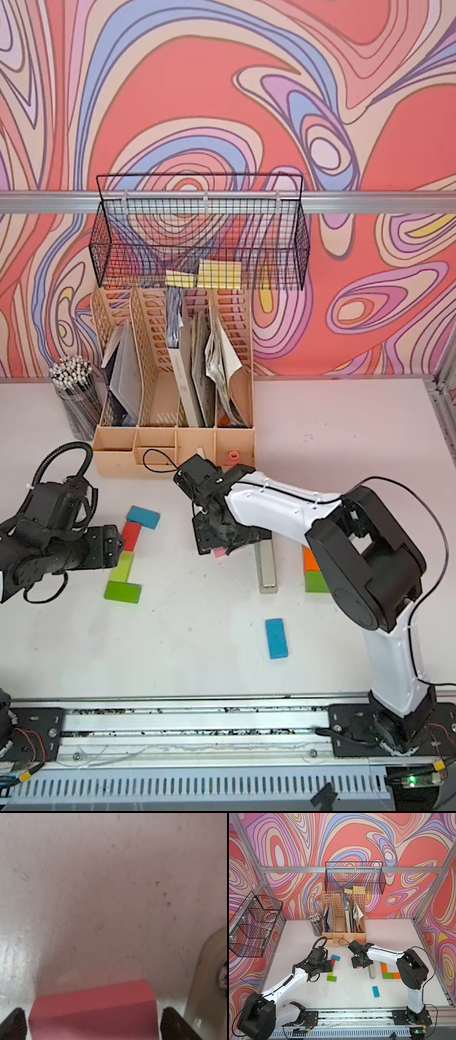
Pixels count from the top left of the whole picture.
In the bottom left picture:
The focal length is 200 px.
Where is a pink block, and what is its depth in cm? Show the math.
Pixel: (94, 1030)
Edges: (31, 1035), (157, 1014)
Size in the image = √((157 − 31)² + (1035 − 1014)²) = 128 px
Real size ≈ 6.0 cm
Depth = focal length × real size ÷ size in the image = 200 × 6.0 ÷ 128 = 9.4 cm
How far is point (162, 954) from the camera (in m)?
0.106
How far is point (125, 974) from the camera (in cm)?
10.8
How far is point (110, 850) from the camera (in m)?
0.092
